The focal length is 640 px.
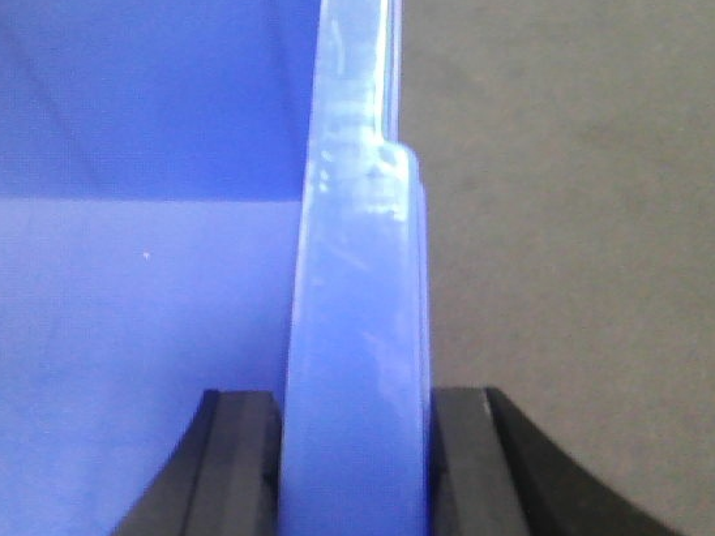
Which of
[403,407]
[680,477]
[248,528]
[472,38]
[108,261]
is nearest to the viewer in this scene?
[248,528]

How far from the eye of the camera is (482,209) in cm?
51.5

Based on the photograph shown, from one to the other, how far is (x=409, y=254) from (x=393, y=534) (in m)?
0.04

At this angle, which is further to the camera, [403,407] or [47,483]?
[47,483]

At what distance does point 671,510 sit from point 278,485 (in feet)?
1.18

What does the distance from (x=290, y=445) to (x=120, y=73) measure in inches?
7.84

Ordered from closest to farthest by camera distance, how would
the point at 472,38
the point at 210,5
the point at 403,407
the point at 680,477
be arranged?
the point at 403,407 → the point at 210,5 → the point at 680,477 → the point at 472,38

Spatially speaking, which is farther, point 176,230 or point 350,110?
point 176,230

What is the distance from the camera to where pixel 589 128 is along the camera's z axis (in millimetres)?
565

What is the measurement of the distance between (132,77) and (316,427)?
7.77 inches

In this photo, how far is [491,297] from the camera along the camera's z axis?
46.6 centimetres

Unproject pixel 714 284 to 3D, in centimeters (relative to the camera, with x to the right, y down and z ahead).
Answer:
(25.2, 1.2, 47.0)

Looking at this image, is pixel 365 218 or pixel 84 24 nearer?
pixel 365 218

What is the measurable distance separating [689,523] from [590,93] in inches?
14.64

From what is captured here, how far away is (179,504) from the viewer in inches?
3.21

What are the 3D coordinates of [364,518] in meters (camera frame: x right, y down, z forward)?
(0.001, 0.037, 0.098)

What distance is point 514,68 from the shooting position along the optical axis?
2.022ft

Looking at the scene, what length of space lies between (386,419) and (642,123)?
54.5cm

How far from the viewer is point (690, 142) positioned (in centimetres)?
55.4

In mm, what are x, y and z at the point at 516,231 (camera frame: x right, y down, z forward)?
(121, -28, 501)

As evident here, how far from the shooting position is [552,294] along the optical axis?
46.7cm

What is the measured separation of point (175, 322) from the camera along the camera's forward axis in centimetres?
29.6

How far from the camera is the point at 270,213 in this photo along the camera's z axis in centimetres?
32.6
